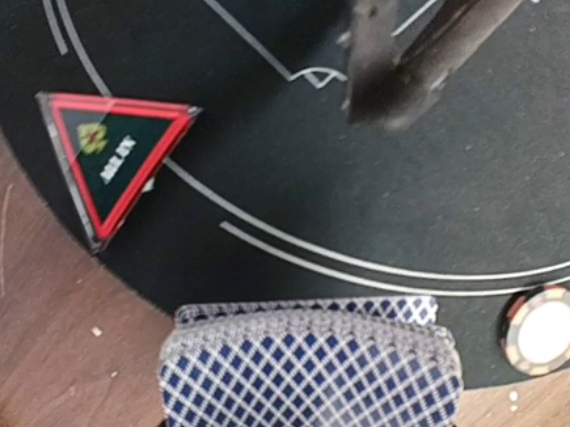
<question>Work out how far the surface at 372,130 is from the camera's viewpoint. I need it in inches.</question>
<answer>Around 6.3in.</answer>
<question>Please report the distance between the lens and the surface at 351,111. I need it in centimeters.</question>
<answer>Around 10.1cm.</answer>
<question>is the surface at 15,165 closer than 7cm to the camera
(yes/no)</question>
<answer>No.</answer>
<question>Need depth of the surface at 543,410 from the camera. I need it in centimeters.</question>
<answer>Around 17.4cm.</answer>
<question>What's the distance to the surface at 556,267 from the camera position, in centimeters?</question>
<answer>Around 16.1cm.</answer>
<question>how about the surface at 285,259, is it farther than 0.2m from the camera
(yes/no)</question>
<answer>No.</answer>
